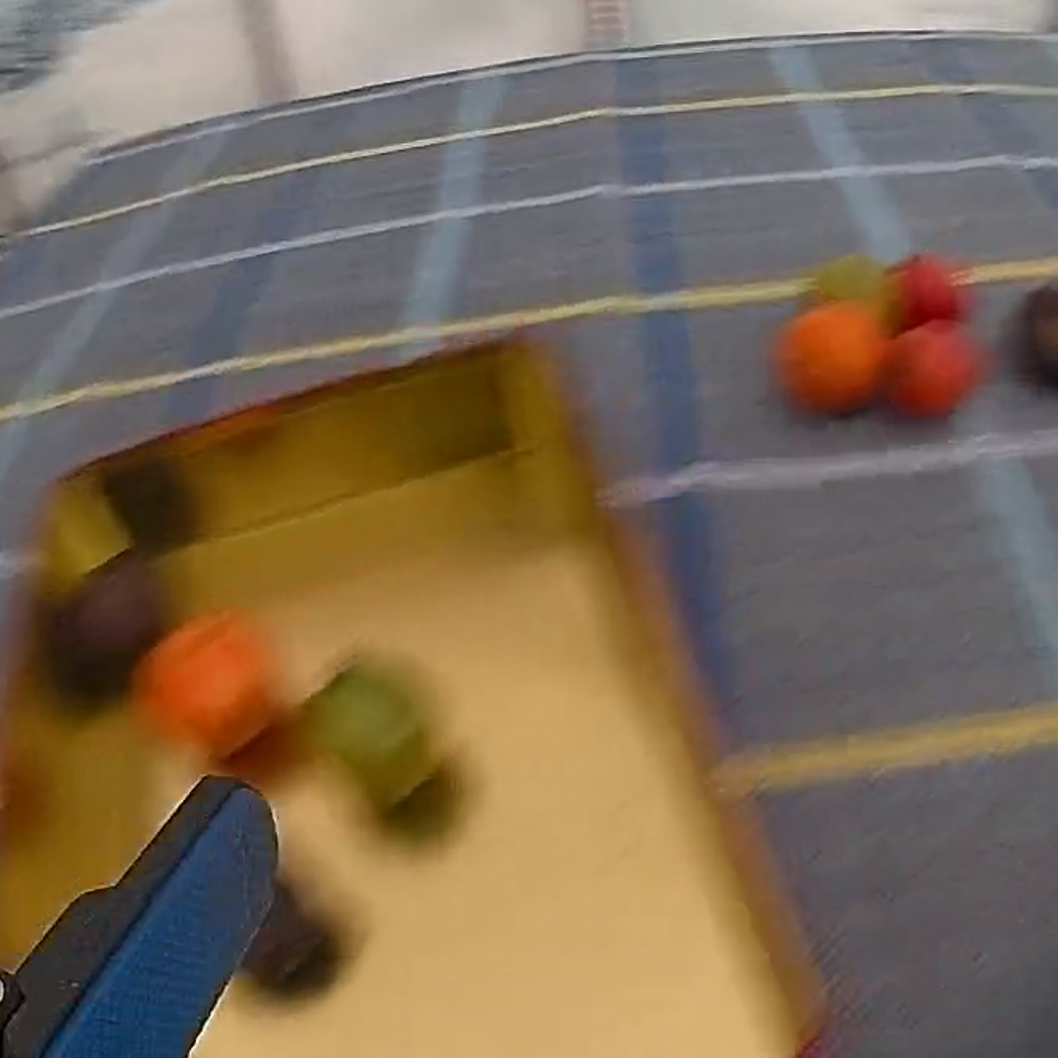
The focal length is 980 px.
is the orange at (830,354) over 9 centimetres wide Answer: no
